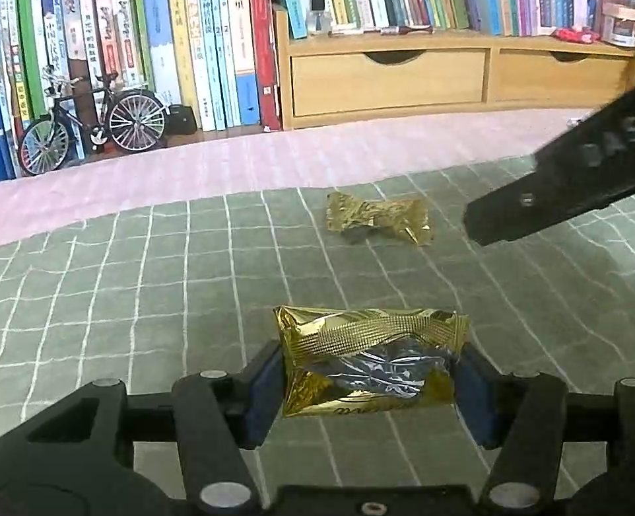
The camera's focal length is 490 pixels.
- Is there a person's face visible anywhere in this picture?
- No, there is no face visible in the picture.
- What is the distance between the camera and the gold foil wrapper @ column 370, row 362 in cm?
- Maybe 13.7 cm.
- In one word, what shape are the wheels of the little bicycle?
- Round
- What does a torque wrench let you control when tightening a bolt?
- It lets you control how much twisting force is applied to the bolt.
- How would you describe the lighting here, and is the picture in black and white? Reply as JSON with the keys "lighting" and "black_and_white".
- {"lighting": "bright", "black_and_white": false}
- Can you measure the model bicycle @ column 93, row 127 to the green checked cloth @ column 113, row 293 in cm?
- They're about 27.7 cm apart.
